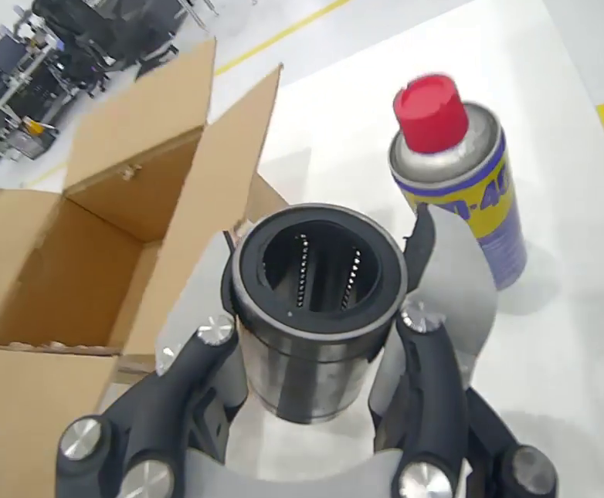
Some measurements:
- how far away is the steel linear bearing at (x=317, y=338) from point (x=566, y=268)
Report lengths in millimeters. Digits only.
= 284
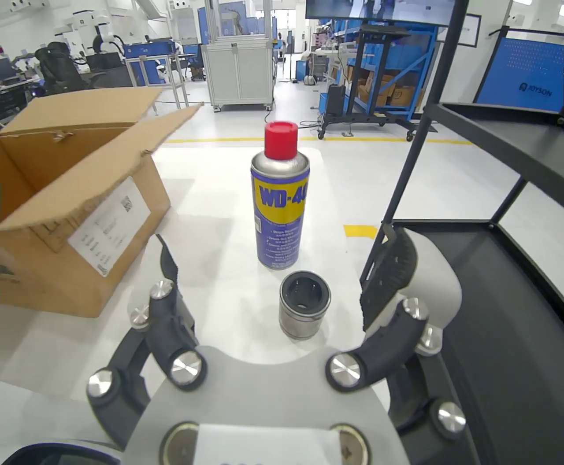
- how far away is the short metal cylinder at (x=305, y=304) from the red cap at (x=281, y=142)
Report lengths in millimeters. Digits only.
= 165
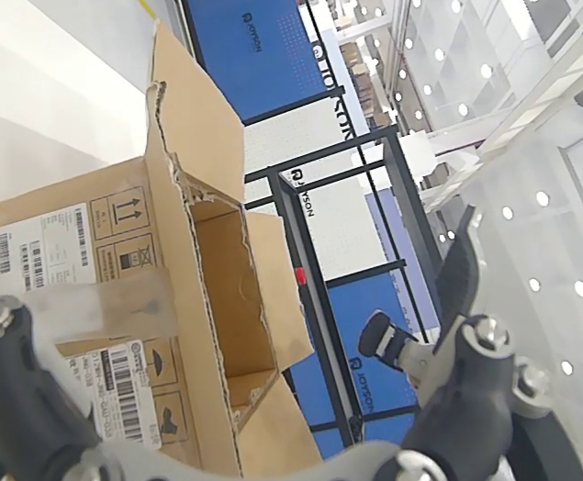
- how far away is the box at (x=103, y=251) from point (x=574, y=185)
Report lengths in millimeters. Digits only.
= 5997
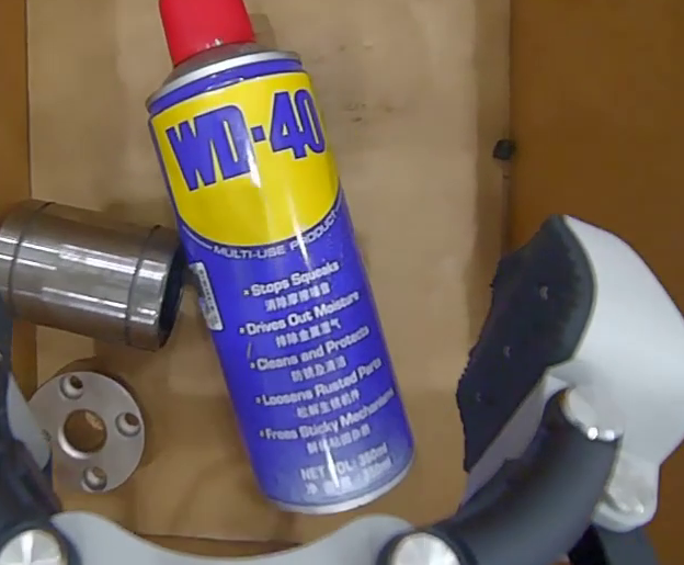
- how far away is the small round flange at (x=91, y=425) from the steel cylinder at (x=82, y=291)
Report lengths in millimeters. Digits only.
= 74
